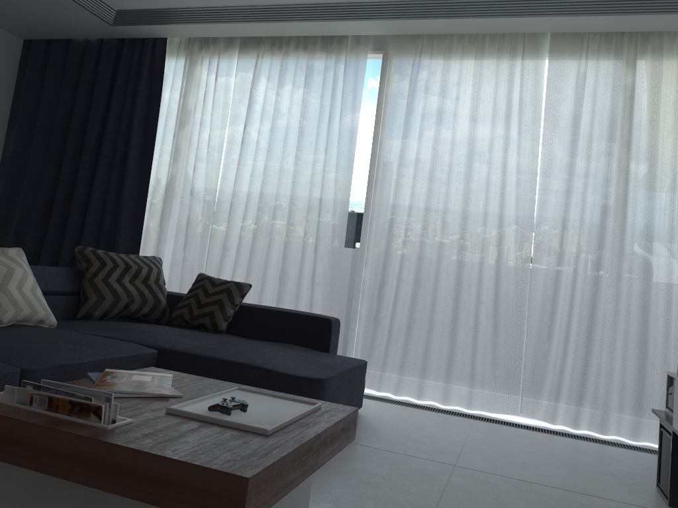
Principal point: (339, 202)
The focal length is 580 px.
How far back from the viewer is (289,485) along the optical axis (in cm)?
137

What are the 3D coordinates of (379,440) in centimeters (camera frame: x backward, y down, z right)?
(-283, 115, 19)

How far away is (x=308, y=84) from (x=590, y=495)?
3.24 m

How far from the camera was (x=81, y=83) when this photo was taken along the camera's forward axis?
5.10 meters

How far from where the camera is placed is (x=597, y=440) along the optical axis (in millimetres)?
3406

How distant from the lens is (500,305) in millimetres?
3797

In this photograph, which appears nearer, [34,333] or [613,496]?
[613,496]

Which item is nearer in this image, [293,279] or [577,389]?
[577,389]

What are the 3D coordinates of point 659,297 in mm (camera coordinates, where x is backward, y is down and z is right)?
(-3575, 584, 1957)

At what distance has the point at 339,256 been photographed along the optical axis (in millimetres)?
4251

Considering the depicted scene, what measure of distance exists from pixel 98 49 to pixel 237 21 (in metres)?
1.56

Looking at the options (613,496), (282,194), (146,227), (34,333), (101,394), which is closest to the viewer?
(101,394)

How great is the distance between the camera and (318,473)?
88.3 inches

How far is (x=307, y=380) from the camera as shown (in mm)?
2653

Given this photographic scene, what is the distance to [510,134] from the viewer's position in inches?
155

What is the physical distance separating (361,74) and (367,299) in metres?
1.69

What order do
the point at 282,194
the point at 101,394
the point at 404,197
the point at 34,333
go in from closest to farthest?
the point at 101,394 < the point at 34,333 < the point at 404,197 < the point at 282,194

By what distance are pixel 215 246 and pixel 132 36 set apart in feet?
6.46

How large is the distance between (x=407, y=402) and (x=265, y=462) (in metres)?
2.74

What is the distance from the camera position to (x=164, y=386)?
1.80m

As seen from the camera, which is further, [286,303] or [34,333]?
[286,303]

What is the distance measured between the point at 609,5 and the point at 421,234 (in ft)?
5.98

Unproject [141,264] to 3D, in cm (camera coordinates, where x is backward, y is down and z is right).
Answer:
(-379, 40, -128)
